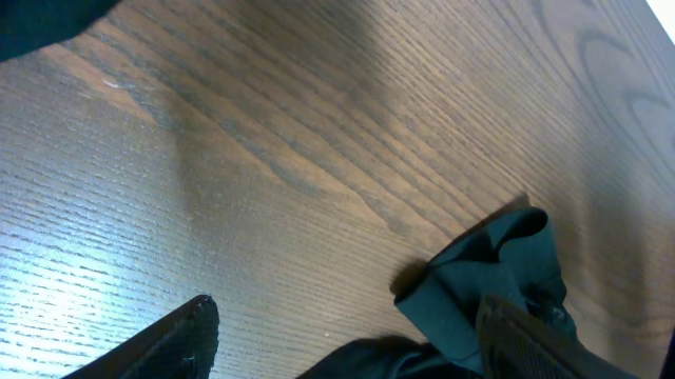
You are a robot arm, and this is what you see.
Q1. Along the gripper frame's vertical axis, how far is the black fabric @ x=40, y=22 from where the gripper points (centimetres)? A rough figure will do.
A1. 7 cm up

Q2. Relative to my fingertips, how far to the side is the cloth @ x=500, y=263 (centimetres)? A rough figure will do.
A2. 14 cm right

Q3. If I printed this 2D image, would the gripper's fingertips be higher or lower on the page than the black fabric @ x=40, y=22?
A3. lower

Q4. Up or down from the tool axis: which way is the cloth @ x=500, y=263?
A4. down

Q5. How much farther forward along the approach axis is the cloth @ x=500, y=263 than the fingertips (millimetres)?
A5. 160 mm

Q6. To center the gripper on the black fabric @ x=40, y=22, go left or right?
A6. left

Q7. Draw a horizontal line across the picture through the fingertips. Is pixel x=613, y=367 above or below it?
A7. below

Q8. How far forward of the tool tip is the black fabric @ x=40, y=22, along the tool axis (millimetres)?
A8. 88 mm

